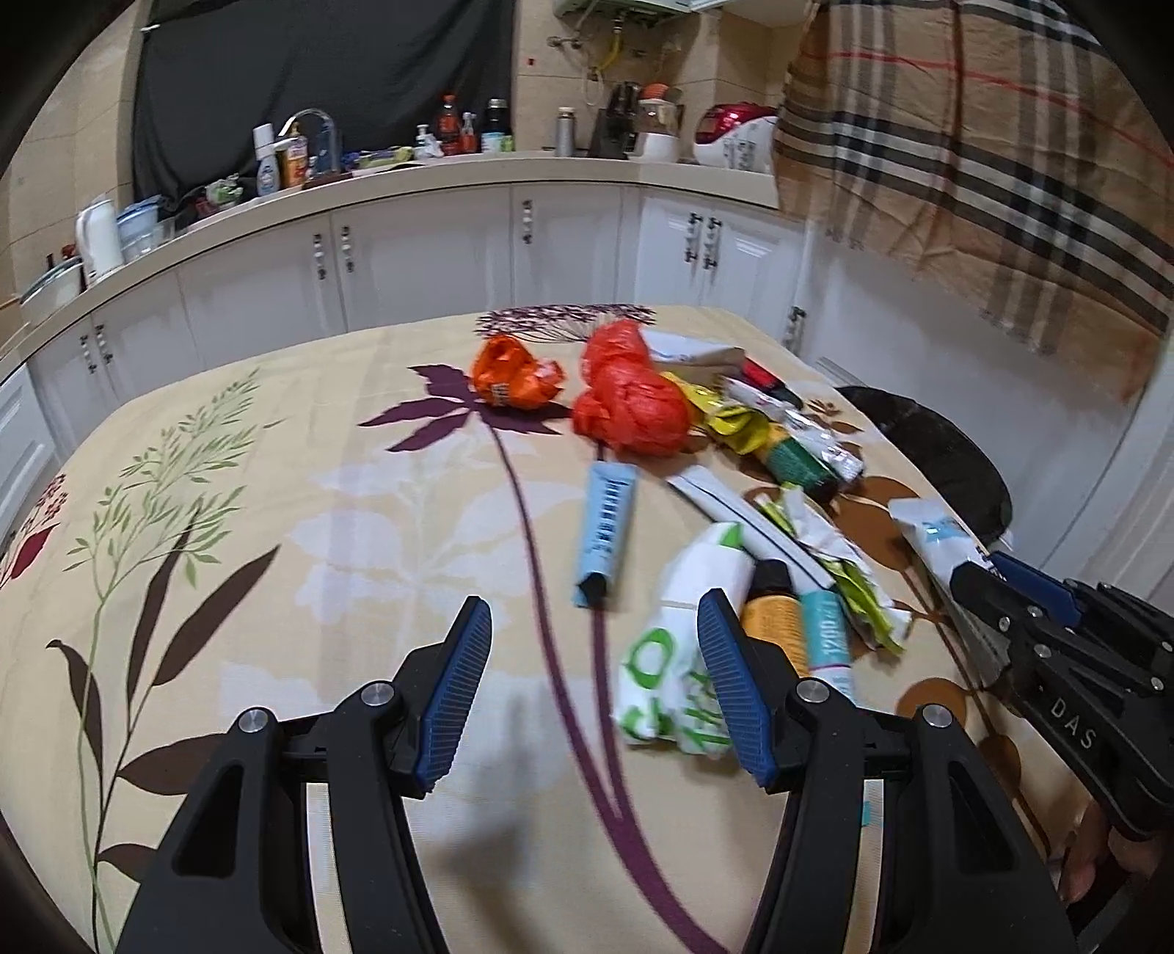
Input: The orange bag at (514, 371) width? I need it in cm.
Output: 3.9 cm.
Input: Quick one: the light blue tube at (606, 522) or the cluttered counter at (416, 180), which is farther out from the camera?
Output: The cluttered counter.
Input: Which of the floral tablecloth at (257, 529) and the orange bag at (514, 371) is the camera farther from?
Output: The orange bag.
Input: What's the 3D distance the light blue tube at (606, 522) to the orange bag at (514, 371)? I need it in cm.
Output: 12.1 cm.
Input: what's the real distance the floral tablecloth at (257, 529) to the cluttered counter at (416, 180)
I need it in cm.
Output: 96.7 cm.
